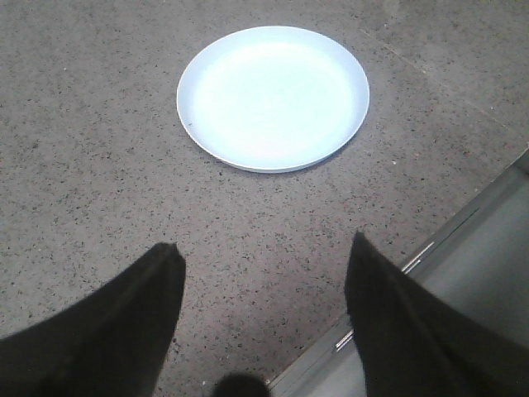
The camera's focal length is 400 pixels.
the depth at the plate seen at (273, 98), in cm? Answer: 40.5 cm
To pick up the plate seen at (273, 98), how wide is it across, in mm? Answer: 183 mm
